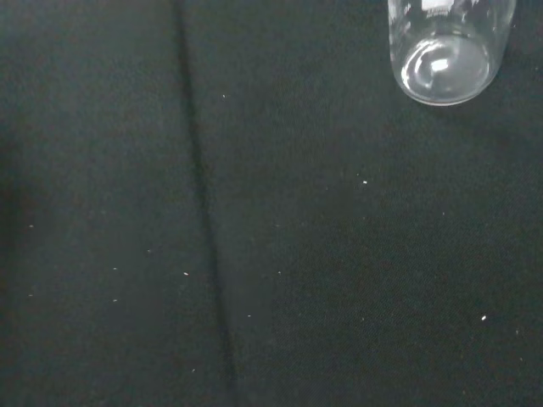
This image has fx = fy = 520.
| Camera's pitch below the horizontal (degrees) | 63 |
